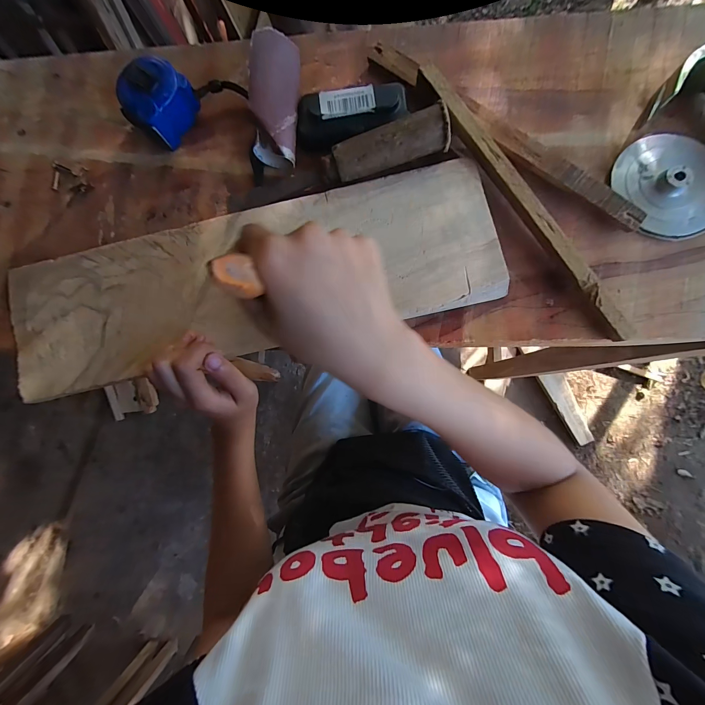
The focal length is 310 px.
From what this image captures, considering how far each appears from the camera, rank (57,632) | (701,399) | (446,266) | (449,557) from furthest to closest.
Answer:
(701,399), (57,632), (446,266), (449,557)

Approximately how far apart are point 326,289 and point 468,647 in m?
0.20

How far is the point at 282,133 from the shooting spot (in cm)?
28.4

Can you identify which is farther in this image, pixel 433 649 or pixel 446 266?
pixel 446 266

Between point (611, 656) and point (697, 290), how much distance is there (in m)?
0.29

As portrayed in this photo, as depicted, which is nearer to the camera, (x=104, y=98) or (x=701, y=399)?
(x=104, y=98)

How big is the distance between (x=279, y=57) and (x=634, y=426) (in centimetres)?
137.3

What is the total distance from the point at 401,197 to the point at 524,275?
0.13 m

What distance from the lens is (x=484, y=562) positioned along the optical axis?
19.4 centimetres

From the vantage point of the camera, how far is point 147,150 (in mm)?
318

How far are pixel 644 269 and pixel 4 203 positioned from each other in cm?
62.3

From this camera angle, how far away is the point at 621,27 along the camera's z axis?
0.30 meters

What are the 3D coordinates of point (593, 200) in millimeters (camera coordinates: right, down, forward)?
(211, -133, 273)

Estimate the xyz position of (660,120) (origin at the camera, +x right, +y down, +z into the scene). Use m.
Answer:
(0.288, -0.217, 0.292)

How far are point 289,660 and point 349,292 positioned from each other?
19.9 cm

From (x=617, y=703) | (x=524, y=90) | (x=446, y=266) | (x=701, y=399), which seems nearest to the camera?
(x=617, y=703)

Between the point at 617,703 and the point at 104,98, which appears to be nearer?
the point at 617,703

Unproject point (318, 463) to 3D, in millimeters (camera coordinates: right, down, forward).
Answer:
(-51, 166, 467)

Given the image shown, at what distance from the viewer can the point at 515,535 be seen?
21.3cm

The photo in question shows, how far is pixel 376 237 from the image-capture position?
0.28m

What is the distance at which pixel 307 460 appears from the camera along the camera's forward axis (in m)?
0.47

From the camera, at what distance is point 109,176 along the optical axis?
317mm

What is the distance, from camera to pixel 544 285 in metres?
0.28
